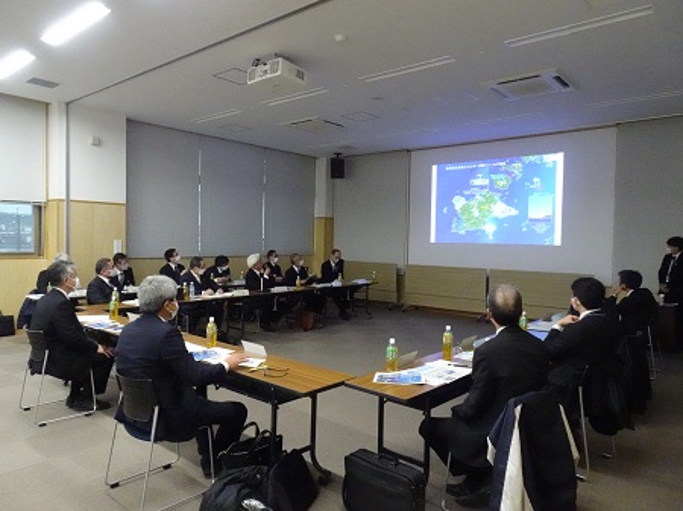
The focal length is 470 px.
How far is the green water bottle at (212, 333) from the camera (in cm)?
364.1
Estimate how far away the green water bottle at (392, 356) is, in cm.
301.5
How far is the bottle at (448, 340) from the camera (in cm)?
327.3
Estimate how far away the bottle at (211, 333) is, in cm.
364.1
